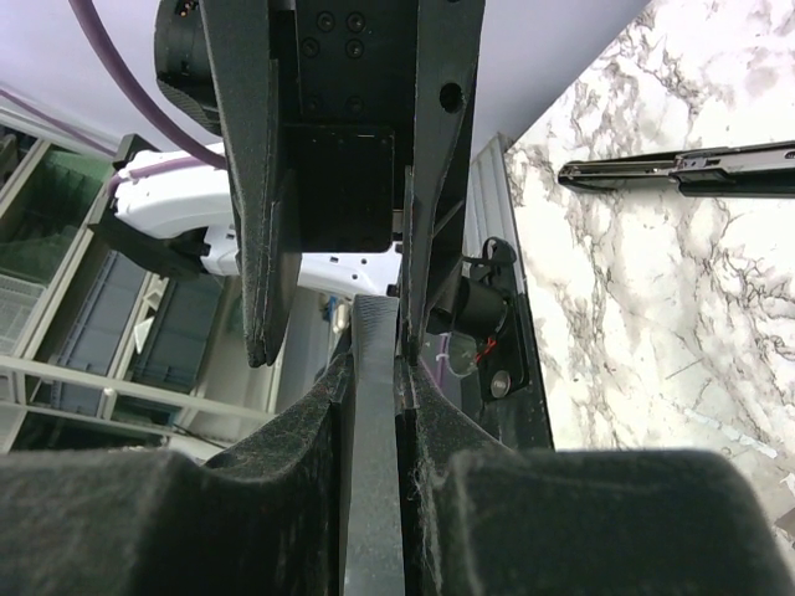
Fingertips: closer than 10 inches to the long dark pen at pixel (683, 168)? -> no
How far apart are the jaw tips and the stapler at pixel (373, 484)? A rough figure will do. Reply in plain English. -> The distance from the fingertips to the stapler at pixel (373, 484) is 2 inches.
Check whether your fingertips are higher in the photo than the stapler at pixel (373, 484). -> Yes.
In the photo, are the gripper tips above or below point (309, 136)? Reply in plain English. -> The gripper tips appear below point (309, 136) in the photo.
